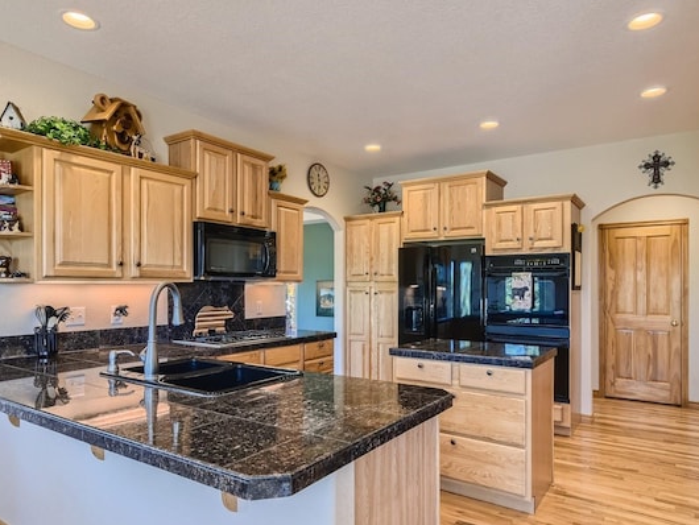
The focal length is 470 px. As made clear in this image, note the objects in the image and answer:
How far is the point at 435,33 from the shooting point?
2501 millimetres

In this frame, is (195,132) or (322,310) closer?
(195,132)

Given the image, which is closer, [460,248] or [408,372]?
[408,372]

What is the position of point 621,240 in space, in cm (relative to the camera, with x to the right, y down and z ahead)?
(322, -26, 556)

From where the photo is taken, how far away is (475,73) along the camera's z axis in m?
2.96

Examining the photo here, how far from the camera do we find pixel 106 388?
5.95ft

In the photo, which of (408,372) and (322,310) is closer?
(408,372)

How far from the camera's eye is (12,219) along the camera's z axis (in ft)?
8.26

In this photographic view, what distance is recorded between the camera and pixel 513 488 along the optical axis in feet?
8.76

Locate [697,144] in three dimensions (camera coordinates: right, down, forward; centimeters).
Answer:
(297, -101, 402)

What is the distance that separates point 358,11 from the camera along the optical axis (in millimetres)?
2310

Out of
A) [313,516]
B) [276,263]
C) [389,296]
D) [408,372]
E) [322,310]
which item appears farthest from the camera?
[322,310]

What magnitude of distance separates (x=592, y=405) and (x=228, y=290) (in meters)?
3.99

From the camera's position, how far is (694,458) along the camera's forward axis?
11.6ft

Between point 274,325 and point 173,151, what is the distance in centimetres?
176

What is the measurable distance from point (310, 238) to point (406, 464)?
6209 millimetres

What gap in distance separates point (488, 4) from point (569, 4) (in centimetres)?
37

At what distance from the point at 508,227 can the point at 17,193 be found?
3.66m

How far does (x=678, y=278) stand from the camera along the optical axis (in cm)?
524

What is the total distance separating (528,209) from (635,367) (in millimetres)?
2747

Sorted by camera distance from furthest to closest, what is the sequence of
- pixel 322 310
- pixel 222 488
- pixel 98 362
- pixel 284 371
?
1. pixel 322 310
2. pixel 98 362
3. pixel 284 371
4. pixel 222 488

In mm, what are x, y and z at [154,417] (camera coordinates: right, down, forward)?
(-576, 459, 1404)

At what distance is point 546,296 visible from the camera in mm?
4082
